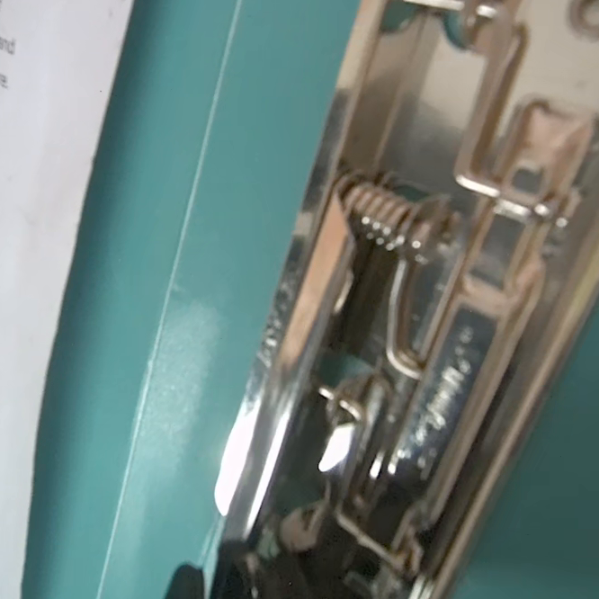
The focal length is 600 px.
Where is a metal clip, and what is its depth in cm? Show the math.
Location: (433, 362)
Opposite edges: (294, 235), (571, 347)
Size in pixels = sqrt((571 - 294)**2 + (347 - 235)**2) = 299 px
Real size ~ 3.3 cm
Distance = focal length * real size / size in pixels = 600 * 3.3 / 299 = 6.6 cm
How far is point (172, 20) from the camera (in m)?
0.094
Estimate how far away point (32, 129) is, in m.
0.116
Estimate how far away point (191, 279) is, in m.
0.100
